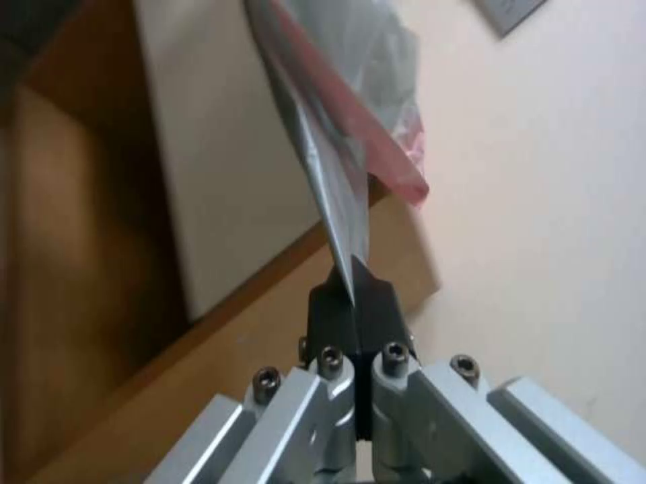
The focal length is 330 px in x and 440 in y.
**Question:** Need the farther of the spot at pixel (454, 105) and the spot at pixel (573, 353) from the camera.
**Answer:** the spot at pixel (454, 105)

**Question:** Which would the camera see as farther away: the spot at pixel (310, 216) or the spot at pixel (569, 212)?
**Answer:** the spot at pixel (569, 212)

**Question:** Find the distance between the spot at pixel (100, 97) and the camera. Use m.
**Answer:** about 0.491 m

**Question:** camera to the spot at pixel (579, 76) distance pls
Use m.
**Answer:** about 0.455 m

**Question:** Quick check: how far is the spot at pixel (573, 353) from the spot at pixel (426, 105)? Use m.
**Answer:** about 0.338 m

